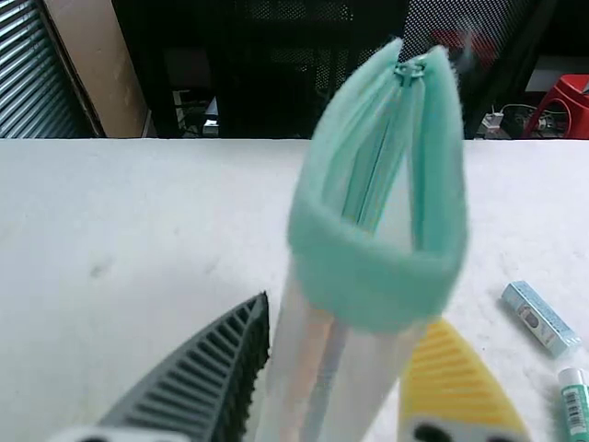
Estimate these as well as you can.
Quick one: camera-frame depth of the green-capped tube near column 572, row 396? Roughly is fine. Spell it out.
twenty-five centimetres

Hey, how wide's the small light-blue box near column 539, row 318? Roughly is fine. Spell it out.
two centimetres

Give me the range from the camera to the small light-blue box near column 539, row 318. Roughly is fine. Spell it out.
thirty centimetres

